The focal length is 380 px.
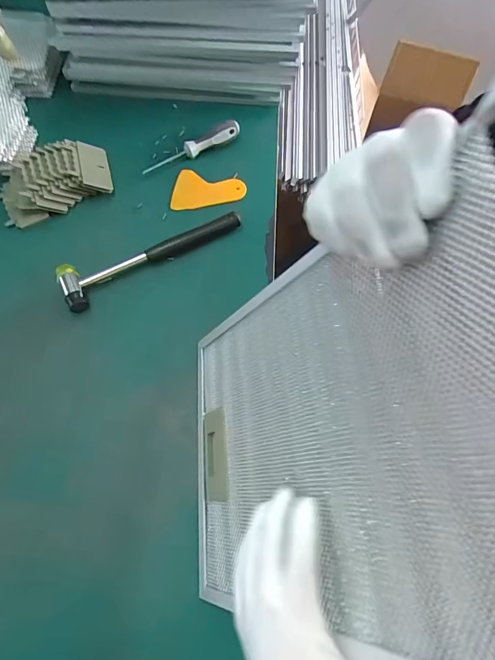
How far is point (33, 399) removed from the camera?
0.427 meters

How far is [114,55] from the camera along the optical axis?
0.523 metres

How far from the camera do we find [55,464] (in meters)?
0.421

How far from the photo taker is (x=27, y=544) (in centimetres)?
38.3

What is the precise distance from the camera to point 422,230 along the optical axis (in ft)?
0.622

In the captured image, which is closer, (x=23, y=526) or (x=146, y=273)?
(x=23, y=526)

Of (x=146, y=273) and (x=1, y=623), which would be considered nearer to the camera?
(x=1, y=623)

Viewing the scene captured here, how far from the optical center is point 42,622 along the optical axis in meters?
0.351

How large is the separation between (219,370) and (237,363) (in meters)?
0.036

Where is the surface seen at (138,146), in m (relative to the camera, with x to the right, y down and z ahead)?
(-0.168, -0.281, 0.577)

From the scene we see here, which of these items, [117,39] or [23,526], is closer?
[23,526]

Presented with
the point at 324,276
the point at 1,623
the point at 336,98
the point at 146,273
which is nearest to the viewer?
the point at 324,276

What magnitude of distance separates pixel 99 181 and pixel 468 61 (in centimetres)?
113.4

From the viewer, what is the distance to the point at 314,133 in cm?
103.9

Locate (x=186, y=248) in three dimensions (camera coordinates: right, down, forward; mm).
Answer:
(-81, -109, 503)

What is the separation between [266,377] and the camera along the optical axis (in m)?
0.334

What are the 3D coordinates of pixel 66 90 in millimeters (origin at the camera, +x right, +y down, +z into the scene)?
(-290, -385, 603)

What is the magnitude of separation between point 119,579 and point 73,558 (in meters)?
0.053

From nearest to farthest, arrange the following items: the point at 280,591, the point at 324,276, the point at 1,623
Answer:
the point at 280,591 → the point at 324,276 → the point at 1,623

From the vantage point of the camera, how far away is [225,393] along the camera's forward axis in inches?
14.95

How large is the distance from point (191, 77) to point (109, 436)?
519mm

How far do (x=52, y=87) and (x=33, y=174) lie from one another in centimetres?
19.2

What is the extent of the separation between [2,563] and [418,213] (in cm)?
47.2
